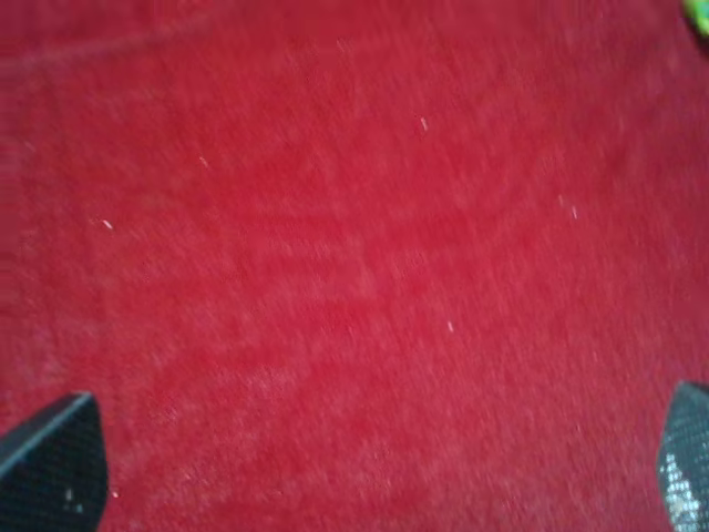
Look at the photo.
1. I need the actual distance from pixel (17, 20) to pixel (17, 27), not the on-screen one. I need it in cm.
Close to 0.4 cm.
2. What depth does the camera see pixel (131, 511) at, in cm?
33.2 cm or so.
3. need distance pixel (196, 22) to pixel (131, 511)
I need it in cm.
About 27.6 cm.
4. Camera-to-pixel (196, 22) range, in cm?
Close to 40.8 cm.
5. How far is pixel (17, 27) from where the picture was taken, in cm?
I'd say 40.4 cm.
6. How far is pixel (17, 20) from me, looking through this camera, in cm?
It's about 40.4 cm away.
